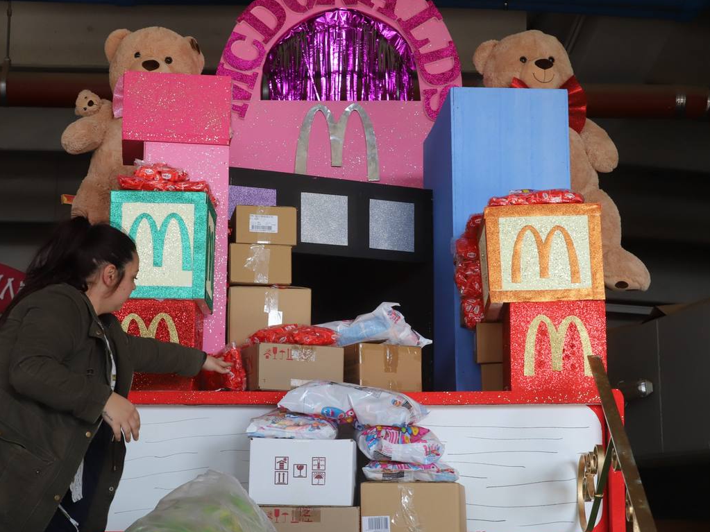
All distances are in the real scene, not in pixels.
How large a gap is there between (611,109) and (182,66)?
3.17 metres

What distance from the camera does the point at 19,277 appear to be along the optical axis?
23.1 ft

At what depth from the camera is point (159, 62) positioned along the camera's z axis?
4.52 metres

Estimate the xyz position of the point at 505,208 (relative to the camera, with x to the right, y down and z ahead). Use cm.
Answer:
(46, -18, 311)

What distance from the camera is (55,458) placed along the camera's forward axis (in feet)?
6.73

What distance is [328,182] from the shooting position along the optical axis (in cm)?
408

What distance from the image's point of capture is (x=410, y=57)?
4.61 meters

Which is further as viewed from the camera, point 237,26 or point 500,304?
point 237,26

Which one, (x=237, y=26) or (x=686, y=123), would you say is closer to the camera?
(x=237, y=26)

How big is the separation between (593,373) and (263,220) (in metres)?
1.35

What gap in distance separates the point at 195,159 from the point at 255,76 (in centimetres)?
84

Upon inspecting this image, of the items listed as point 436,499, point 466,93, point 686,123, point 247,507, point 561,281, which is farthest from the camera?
point 686,123

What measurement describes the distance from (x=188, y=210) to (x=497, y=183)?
45.7 inches

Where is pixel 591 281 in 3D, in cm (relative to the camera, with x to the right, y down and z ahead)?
(71, 5, 308)

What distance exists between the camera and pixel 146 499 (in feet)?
9.35

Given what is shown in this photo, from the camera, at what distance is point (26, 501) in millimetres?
1993

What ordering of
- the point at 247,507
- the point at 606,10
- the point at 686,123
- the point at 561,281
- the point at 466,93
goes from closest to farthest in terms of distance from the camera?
the point at 247,507 → the point at 561,281 → the point at 466,93 → the point at 606,10 → the point at 686,123

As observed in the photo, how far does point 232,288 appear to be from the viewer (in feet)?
11.7

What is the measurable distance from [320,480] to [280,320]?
3.42ft

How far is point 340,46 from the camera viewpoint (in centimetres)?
467

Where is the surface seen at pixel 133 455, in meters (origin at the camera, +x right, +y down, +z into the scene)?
(-0.63, 0.54, 2.88)

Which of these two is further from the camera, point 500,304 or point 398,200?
point 398,200

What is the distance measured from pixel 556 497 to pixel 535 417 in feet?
0.74
